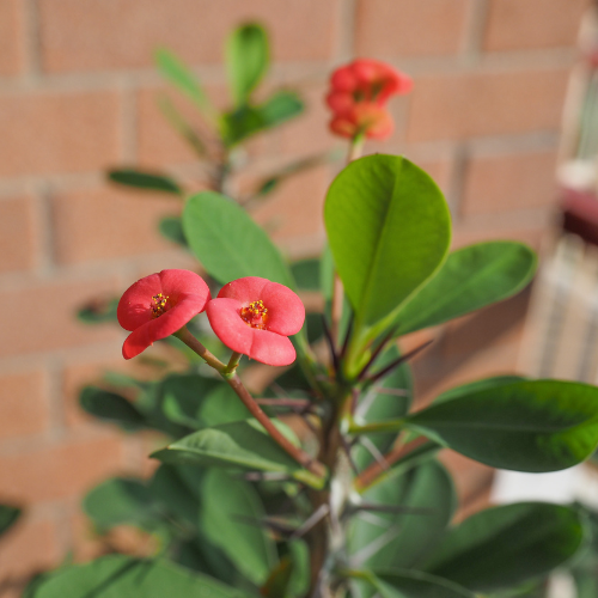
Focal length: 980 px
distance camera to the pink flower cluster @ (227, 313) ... 0.24 meters
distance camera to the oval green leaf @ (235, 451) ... 0.29 meters
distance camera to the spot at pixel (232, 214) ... 0.33 meters
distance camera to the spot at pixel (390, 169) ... 0.27 meters
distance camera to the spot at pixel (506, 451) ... 0.29 meters
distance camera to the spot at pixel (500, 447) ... 0.29 meters
